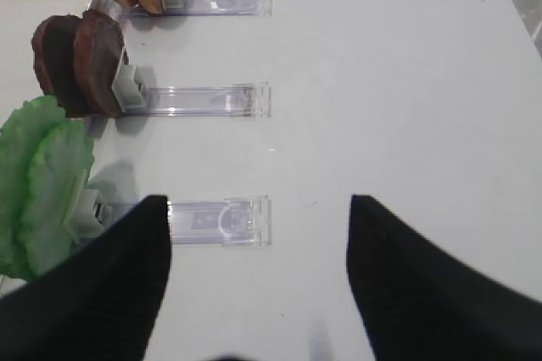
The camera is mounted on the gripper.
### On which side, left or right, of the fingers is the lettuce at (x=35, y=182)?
left

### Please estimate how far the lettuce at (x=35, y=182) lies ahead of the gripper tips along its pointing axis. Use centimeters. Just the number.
9.8

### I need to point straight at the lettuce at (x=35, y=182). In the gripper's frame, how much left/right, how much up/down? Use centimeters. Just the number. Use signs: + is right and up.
[-11.6, -3.9]

